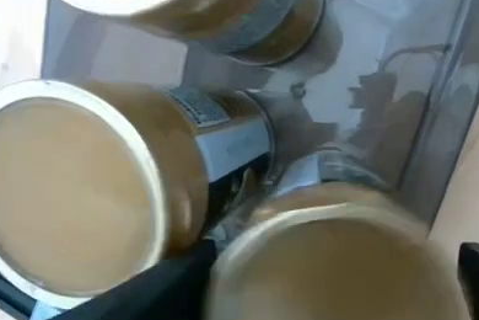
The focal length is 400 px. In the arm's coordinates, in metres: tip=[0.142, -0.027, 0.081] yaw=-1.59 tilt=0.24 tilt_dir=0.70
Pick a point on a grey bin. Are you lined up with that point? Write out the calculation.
Grey bin: at (435, 100)
Spot straight below the gripper: (327, 259)
Error right in the image ~ 0.043 m
Error up in the image ~ 0.048 m
Image right, in the arm's axes = (cos(yaw), sin(yaw)) = (cos(-1.59), sin(-1.59)) = (-0.019, -1.000)
Image up, in the arm's axes = (-sin(yaw), cos(yaw)) = (1.000, -0.019)
Move = error right * image right + error up * image up = 0.043 * (-0.019, -1.000) + 0.048 * (1.000, -0.019) = (0.047, -0.044) m
New position = tip + move = (0.142, -0.027) + (0.047, -0.044) = (0.189, -0.071) m
Distance to move = sqrt(0.047**2 + (-0.044)**2) = 0.064 m
Lined up (within 0.02 m)? 0.064 >= 0.02, so no
